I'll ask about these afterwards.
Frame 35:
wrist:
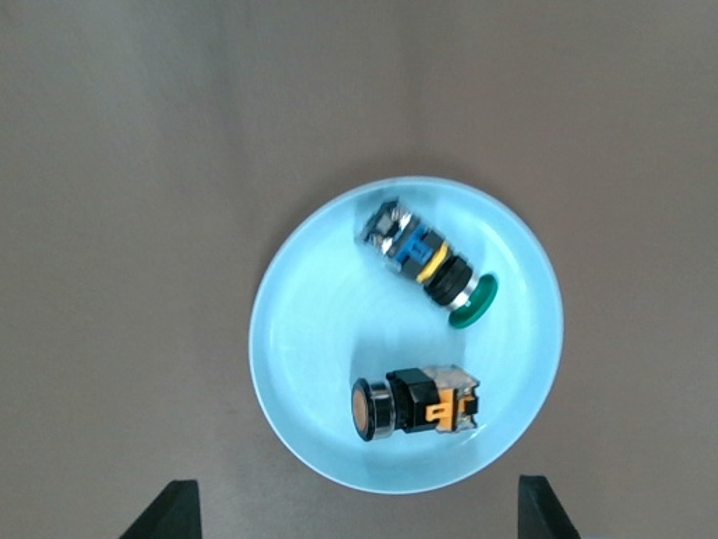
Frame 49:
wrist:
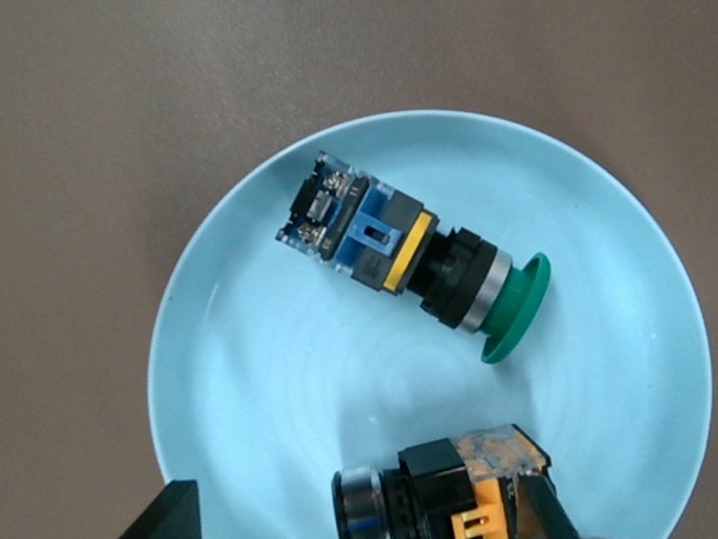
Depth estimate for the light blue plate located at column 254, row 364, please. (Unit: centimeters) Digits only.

19.5

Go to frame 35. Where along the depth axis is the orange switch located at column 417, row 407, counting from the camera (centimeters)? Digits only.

28.6

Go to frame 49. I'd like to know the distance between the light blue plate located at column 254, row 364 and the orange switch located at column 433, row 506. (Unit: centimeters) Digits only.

8.0

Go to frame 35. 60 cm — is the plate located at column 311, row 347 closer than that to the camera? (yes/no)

Yes.

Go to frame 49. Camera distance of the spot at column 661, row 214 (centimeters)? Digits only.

18.1

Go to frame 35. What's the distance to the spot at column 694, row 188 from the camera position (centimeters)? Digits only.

34.4

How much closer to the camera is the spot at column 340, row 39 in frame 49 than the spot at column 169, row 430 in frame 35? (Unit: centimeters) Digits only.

11.5

